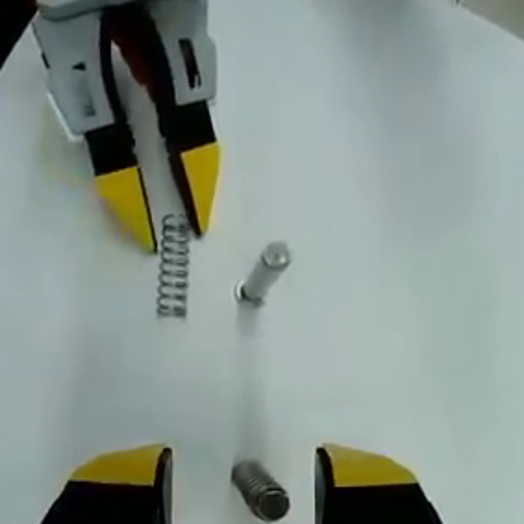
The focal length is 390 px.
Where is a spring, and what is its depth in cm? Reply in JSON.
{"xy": [174, 230], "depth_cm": 21.1}
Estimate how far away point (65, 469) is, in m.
0.165
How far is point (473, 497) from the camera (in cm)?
18.5
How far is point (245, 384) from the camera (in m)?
0.191
